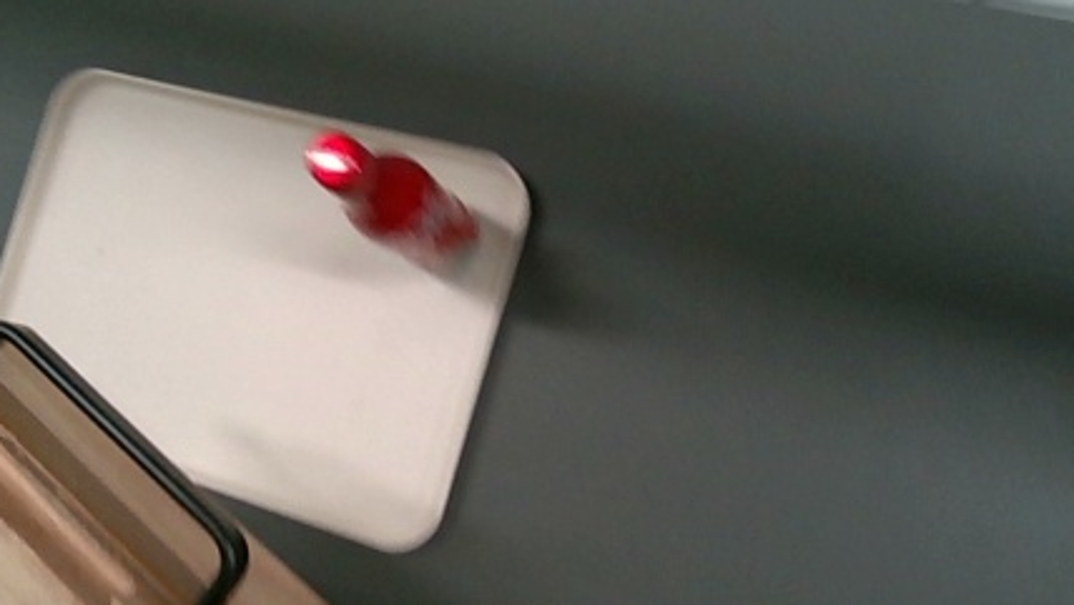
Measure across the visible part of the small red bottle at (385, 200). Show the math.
Actual size ~ 5.0 cm
Endpoints: (359, 229), (418, 164)
Size in pixels = sqrt((418 - 359)**2 + (229 - 164)**2) = 88 px
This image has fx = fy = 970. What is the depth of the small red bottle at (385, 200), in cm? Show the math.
Distance from the camera = focal length * actual size / size in pixels = 970 * 5.0 / 88 = 55.1 cm
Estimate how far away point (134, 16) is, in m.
0.727
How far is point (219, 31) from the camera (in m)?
0.711
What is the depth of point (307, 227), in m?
0.681
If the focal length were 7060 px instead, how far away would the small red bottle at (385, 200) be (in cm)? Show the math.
Distance from the camera = focal length * actual size / size in pixels = 7060 * 5.0 / 88 = 401.1 cm
